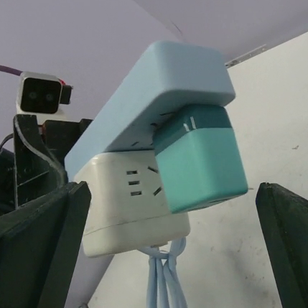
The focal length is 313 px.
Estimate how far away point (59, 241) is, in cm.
11.4
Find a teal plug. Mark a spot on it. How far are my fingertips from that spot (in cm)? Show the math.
Where the fingertips would meet: at (172, 187), depth ≈ 14.9 cm
Teal plug: at (200, 160), depth ≈ 12.7 cm
Ahead = object depth - fingertip depth = 12.7 - 14.9 = -2.2 cm
Right of the fingertips ≈ 1.2 cm
Down from the fingertips ≈ -1.4 cm
Total distance = √(ahead² + right² + down²) = √((-2.2)² + 1.2² + (-1.4)²) = 2.9 cm
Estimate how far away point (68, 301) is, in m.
0.754
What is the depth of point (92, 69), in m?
0.799
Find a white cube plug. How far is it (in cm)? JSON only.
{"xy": [125, 206], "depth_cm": 17.5}
